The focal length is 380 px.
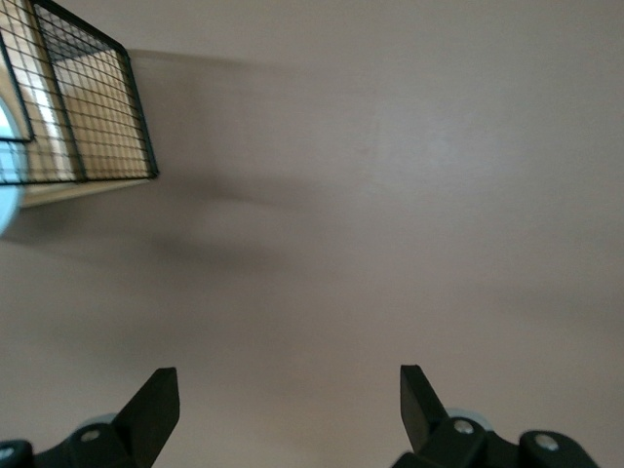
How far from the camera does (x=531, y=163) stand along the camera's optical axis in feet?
1.50

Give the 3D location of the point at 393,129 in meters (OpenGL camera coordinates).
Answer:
(0.096, 0.129, -0.456)

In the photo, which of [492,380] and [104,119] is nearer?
[104,119]

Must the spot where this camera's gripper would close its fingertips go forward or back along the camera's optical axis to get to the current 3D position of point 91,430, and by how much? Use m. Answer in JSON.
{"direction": "back", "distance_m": 0.059}

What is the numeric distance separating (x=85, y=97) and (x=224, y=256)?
9.33 inches

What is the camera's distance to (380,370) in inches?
20.21

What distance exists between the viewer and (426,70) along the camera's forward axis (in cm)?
44.2

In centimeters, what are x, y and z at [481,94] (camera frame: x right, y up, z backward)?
(19.8, 16.8, -44.4)

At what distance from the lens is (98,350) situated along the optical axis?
52.7 centimetres

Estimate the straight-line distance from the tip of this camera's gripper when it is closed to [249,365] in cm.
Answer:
38.5

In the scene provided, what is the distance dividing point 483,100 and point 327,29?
20.3cm

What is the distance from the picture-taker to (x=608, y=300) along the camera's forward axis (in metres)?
0.48

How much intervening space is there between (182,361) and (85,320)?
0.15 m

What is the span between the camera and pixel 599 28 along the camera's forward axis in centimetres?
42.6

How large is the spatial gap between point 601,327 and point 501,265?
0.519 ft

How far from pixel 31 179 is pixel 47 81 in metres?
0.09

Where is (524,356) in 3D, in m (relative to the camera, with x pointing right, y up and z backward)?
(0.280, -0.162, -0.500)

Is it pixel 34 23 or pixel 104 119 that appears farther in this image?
pixel 104 119

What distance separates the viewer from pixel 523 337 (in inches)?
19.53

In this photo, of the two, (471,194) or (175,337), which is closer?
(471,194)

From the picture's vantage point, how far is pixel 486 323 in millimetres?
494

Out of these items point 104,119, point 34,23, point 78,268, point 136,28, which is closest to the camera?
point 34,23

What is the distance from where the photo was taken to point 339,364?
0.51 metres

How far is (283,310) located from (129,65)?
14.10 inches

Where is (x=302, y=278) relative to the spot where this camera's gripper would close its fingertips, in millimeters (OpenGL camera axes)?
(-5, 4, -331)

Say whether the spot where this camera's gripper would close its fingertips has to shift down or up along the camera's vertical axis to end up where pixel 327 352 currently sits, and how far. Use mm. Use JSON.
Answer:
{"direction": "down", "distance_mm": 99}

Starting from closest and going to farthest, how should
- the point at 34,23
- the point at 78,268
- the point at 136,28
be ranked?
the point at 34,23 < the point at 136,28 < the point at 78,268
